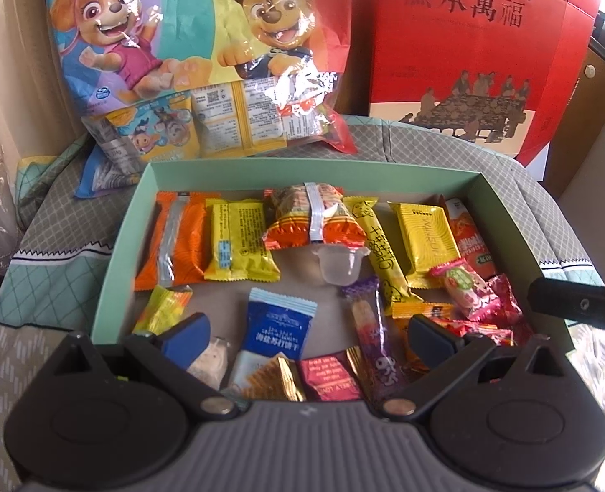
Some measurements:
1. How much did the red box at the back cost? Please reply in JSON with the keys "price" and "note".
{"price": null, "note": "The photo doesn't show what the red box cost, so I can't tell."}
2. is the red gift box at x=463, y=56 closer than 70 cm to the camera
Yes
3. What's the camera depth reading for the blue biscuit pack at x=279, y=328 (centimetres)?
22.4 cm
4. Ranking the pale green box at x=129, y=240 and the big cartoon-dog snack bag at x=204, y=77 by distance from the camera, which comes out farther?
The big cartoon-dog snack bag
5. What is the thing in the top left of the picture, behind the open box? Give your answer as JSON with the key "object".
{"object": "a large colourful plastic bag with cartoon dogs printed on it"}
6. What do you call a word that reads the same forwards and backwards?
A palindrome
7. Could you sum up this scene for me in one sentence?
A black robotic gripper is in front of an open box of assorted wrapped snacks and sweets, with a colourful cartoon-dog bag and a red box behind it.
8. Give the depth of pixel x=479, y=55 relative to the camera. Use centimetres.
34.6 cm
